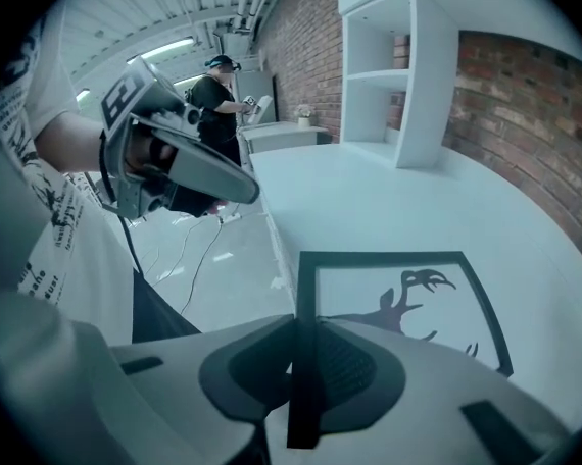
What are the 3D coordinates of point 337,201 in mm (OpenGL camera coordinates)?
(77, 53, -247)

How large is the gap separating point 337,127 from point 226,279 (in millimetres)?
1421

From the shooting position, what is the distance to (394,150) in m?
0.47

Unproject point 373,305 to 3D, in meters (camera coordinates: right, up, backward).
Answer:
(0.074, -0.066, -0.119)

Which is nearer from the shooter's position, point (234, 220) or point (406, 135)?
point (406, 135)

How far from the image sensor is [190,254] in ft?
4.41

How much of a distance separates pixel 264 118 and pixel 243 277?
232.9 centimetres

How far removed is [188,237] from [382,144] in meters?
1.85

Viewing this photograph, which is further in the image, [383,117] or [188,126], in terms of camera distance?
[383,117]

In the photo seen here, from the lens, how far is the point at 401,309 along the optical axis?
11.2 centimetres

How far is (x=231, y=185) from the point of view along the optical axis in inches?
4.62

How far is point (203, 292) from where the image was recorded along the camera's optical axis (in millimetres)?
1057

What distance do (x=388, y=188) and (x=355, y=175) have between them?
0.260 ft

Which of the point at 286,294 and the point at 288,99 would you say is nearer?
the point at 286,294

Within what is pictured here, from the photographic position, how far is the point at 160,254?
1.38m

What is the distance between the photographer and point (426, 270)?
12.7 cm

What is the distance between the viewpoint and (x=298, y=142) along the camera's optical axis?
1066 mm

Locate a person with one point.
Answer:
[222,99]
